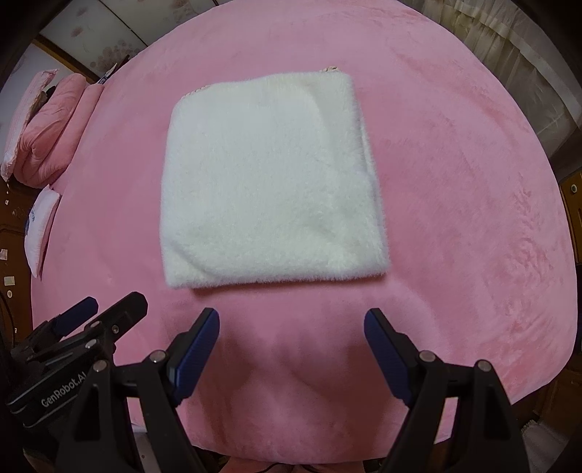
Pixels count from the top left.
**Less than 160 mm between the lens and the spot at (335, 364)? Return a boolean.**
False

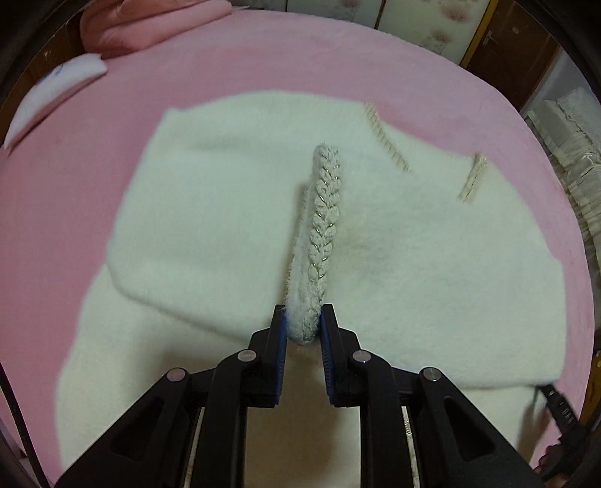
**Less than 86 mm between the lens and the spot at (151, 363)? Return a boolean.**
False

